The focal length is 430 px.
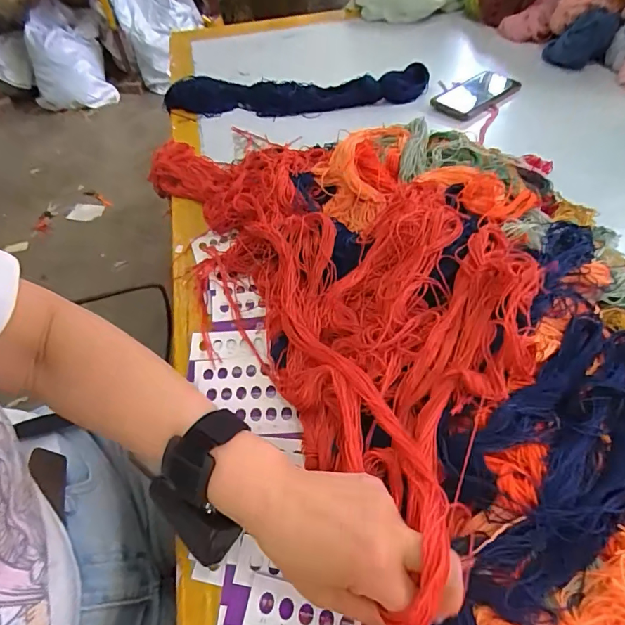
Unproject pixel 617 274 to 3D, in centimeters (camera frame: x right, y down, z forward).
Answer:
(27.1, -3.4, 38.9)

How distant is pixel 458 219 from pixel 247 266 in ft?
0.702

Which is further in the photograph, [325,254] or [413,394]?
[325,254]

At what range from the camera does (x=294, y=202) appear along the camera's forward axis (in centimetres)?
48.7

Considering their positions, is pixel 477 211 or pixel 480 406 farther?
pixel 477 211

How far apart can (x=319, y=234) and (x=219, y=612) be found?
324mm

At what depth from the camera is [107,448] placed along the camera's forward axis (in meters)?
0.435

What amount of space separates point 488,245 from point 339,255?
5.27 inches

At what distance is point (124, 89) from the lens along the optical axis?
8.071 feet

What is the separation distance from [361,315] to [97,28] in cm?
271.0

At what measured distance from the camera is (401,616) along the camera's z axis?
0.223 meters

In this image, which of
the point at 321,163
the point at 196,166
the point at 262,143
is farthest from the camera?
the point at 262,143

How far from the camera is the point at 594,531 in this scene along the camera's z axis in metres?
0.271

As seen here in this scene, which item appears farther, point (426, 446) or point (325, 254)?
point (325, 254)

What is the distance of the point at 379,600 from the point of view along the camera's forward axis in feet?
0.734

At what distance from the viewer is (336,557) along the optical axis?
9.11 inches

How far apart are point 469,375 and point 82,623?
1.086ft

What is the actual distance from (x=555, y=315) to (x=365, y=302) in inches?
6.01

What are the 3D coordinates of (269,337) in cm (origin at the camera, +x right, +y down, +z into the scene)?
(-4.2, 2.4, 41.7)

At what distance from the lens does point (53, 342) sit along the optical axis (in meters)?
0.288

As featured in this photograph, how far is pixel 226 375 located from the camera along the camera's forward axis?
15.64 inches

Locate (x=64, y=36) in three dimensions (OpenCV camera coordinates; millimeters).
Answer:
(-1317, -1461, 2248)

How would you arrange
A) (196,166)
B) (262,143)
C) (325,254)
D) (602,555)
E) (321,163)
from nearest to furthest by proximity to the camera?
1. (602,555)
2. (325,254)
3. (321,163)
4. (196,166)
5. (262,143)
